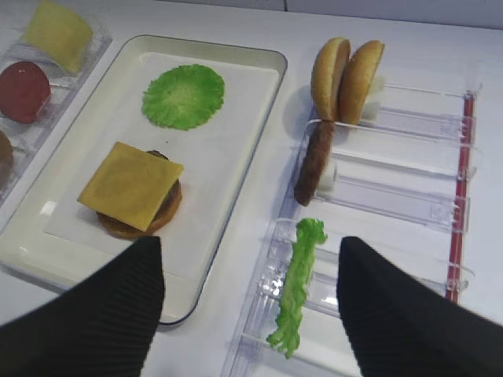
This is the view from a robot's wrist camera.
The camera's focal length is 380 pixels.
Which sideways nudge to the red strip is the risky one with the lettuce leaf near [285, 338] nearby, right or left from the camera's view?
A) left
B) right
A) left
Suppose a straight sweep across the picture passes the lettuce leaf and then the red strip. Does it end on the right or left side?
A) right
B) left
A) right
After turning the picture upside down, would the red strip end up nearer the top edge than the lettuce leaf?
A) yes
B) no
B) no
